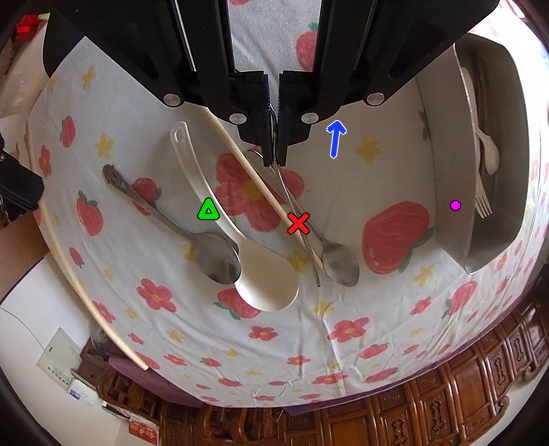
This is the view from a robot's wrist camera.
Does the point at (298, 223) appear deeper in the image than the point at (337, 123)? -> Yes
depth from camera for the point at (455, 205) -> ~126 millimeters
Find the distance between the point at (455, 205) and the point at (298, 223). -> ~138 millimeters
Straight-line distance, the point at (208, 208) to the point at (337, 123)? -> ~116 millimeters
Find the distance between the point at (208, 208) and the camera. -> ~159 millimeters
